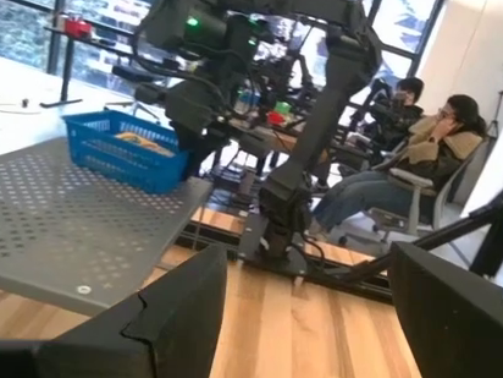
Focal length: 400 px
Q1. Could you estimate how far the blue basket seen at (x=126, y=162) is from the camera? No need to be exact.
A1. about 48 centimeters

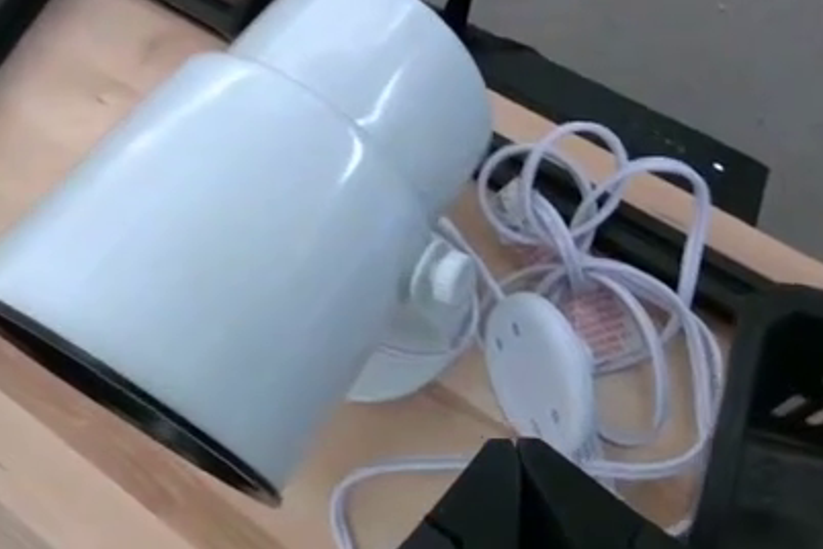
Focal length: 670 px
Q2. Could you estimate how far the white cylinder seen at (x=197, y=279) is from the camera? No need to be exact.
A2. about 16 centimeters

